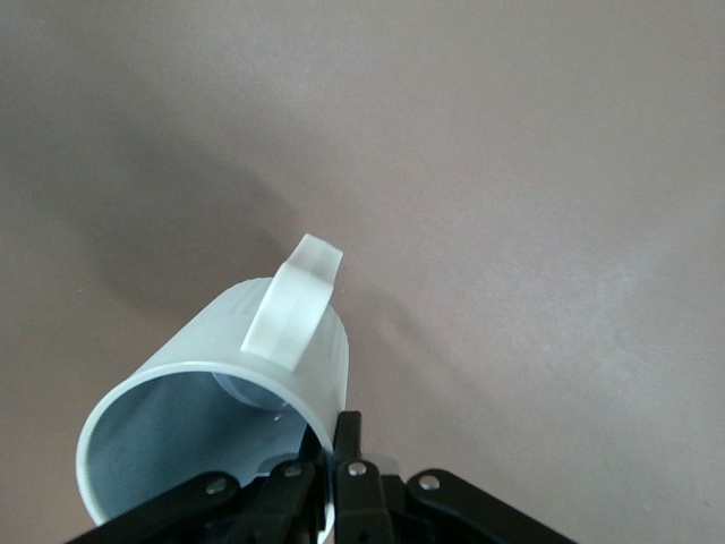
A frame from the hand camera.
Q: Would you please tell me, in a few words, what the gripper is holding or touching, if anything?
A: The rim of a white mug.
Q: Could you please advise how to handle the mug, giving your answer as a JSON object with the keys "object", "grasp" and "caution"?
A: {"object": "white mug", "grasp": "pinch the wall at the rim or hold the handle", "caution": "grip gently but firmly so that it does not slip or tip"}
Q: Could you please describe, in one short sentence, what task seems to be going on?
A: The robot or hand-held gripper seems to be picking up or moving an item of drinkware.
Q: Work out how far the spot at (625, 35) is from the cream-white cup seen at (216, 351). I need it in centimeters.
A: 28.7 cm
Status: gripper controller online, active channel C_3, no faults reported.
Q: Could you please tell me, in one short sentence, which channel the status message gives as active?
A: The active channel is C_3.
